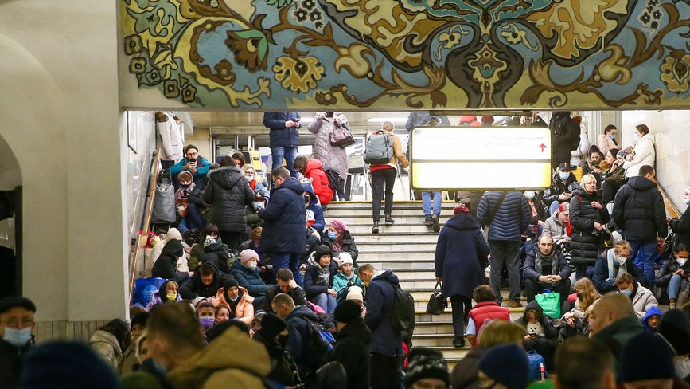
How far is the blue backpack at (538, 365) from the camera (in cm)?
1041.4
